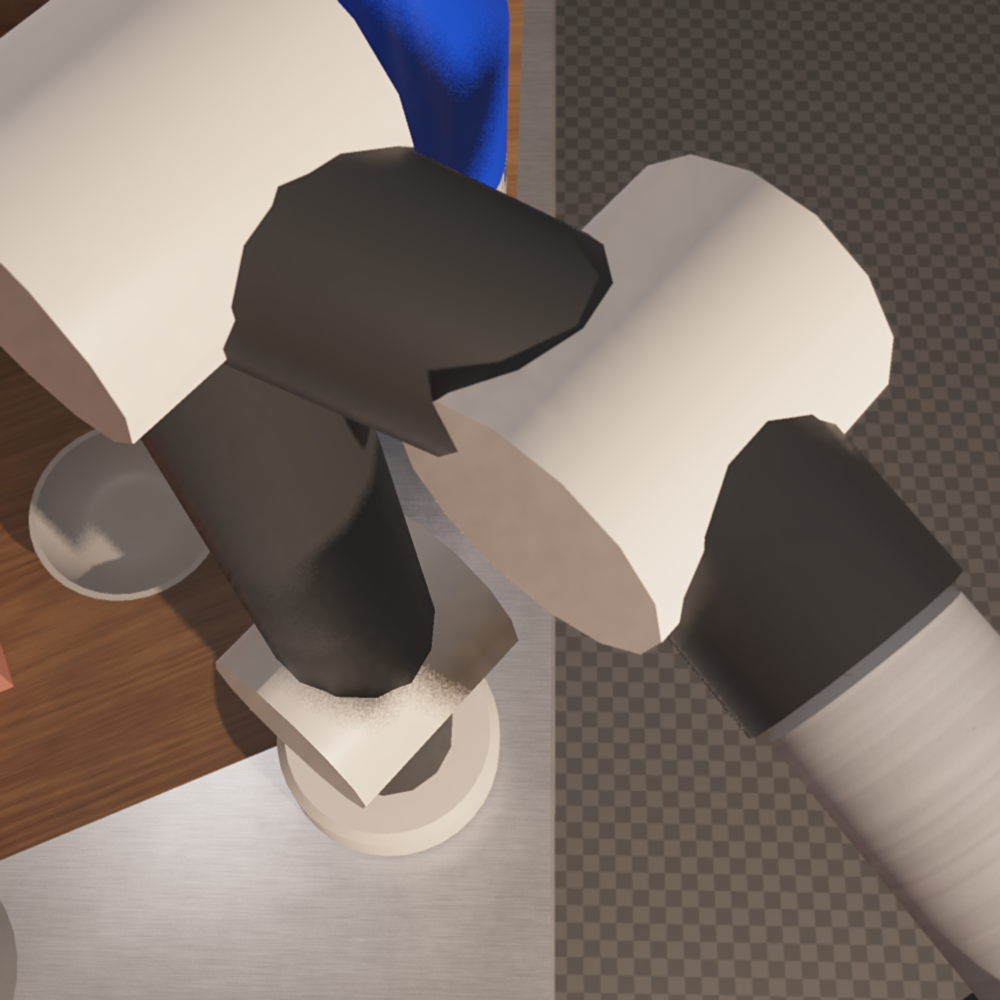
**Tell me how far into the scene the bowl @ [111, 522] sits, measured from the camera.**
67.7 cm.

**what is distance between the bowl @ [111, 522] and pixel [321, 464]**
36.3 cm.

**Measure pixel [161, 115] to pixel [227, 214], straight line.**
2.1 cm.

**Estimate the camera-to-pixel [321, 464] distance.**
34.5 cm.

